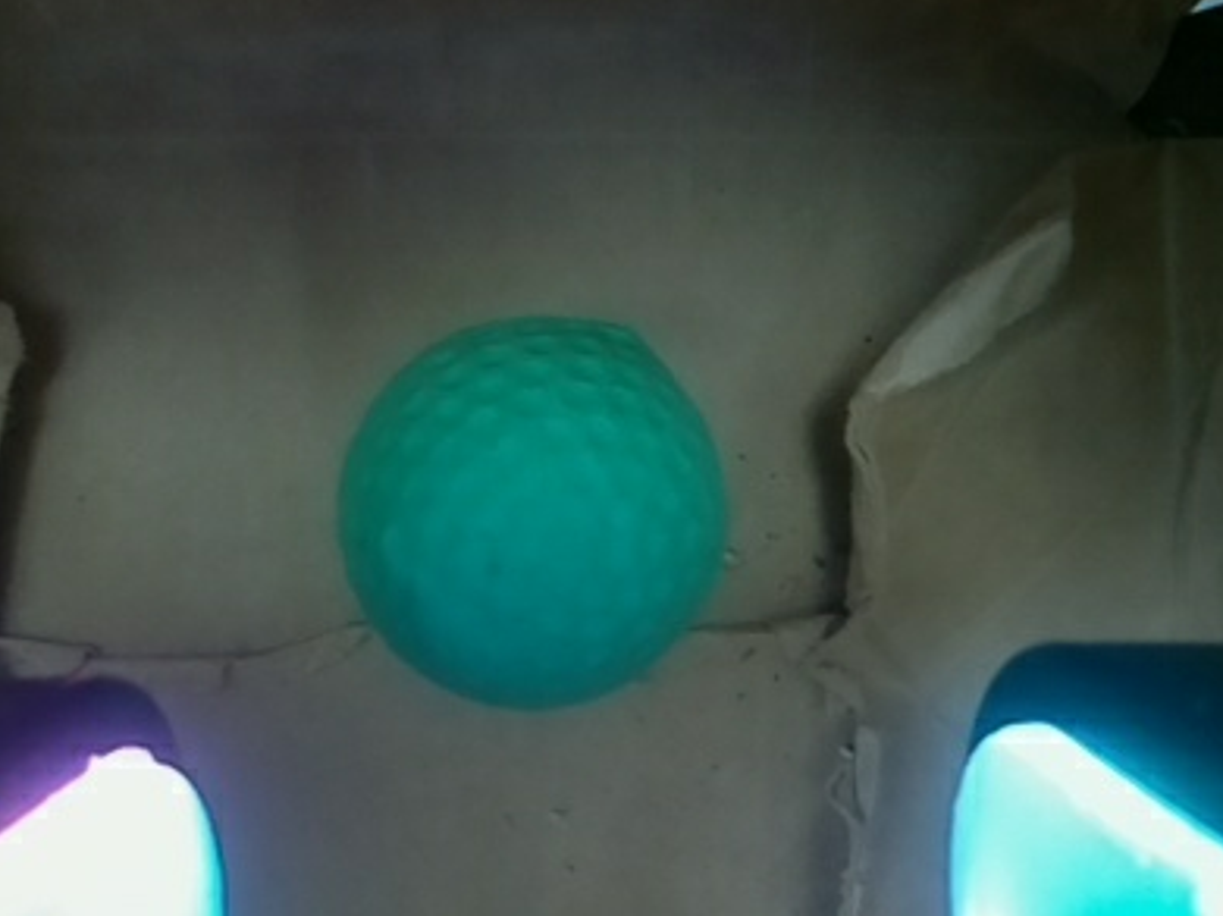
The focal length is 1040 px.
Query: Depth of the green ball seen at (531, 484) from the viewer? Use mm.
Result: 95
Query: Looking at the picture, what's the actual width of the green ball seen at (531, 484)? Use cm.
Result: 3.8
